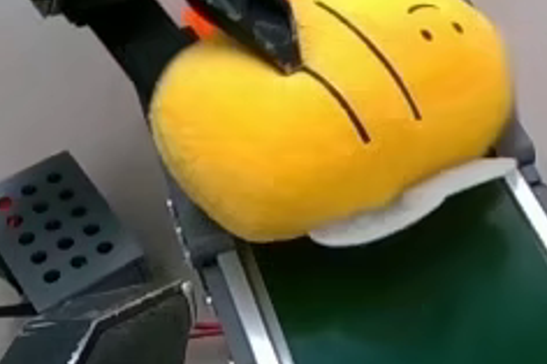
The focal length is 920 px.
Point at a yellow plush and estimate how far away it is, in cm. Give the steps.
Position in the image: (399, 93)
Endpoints: (177, 181), (490, 25)
Size in pixels = √((490 − 177)² + (181 − 25)²) = 350 px
Physical size ≈ 9.9 cm
Depth = focal length × physical size ÷ size in pixels = 920 × 9.9 ÷ 350 = 26.0 cm
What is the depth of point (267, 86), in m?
0.230
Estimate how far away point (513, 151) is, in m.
0.276
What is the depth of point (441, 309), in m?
0.247
